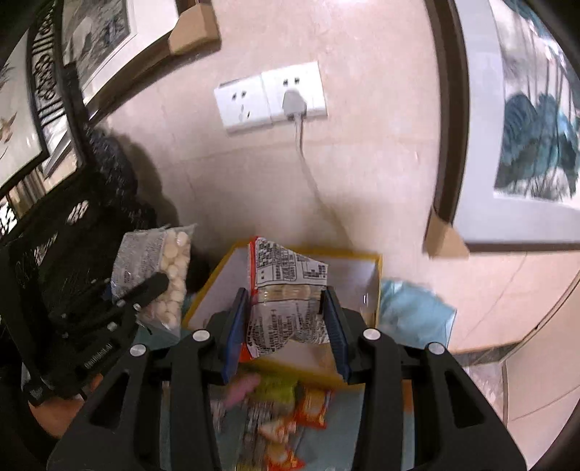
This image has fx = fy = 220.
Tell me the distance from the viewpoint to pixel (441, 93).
Around 0.208 m.
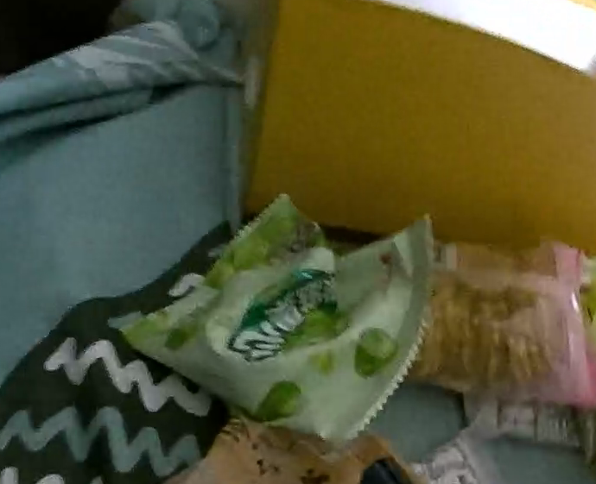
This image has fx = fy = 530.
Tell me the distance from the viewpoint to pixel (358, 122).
Around 0.198 m.
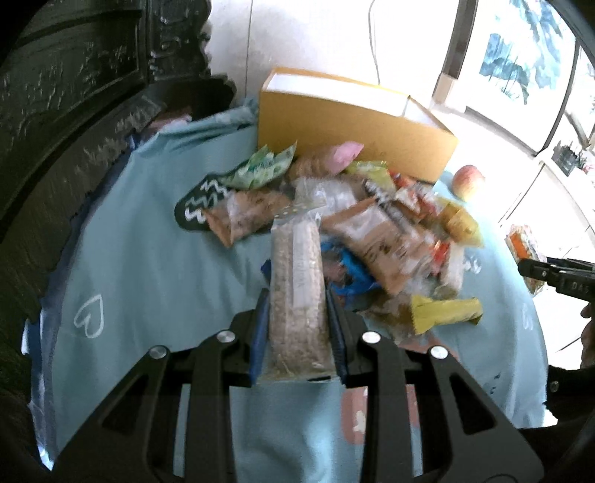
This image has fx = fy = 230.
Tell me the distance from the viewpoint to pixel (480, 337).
Around 0.194 m.
